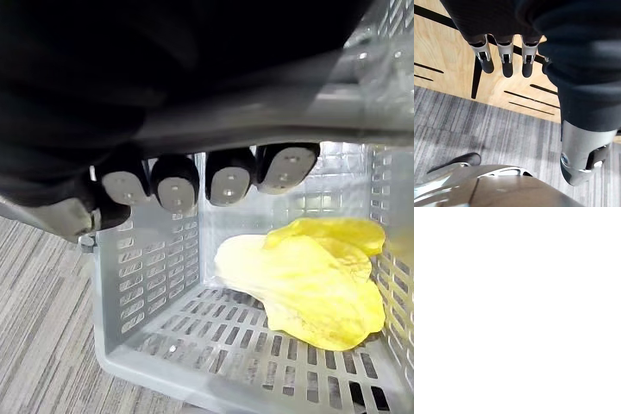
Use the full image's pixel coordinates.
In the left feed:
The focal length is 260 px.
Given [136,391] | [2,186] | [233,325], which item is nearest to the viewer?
[2,186]

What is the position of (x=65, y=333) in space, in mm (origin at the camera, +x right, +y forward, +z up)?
(-449, 772, -404)

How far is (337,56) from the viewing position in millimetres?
60

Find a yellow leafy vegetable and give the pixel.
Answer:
(310, 279)

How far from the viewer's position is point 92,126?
5.6 cm

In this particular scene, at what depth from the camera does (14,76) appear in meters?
0.043

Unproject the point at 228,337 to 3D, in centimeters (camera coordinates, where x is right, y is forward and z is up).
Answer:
(2.0, 24.5, -12.4)

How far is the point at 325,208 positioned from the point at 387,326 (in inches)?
4.92

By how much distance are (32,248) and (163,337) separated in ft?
3.122

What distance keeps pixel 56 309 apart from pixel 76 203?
0.938m

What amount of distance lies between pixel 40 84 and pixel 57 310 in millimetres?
976

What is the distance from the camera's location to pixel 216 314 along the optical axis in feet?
0.920

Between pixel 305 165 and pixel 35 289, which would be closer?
pixel 305 165

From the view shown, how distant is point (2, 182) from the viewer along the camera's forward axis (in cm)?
5.9

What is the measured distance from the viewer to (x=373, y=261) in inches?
11.10

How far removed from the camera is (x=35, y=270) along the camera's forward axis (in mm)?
902

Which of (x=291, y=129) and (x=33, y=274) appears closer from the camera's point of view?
(x=291, y=129)

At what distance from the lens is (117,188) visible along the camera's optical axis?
0.083 m
